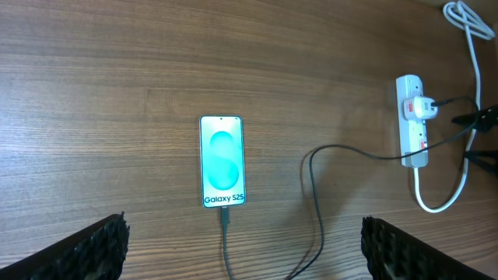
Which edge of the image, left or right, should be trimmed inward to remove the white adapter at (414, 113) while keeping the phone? right
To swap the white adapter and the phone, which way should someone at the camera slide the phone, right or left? right
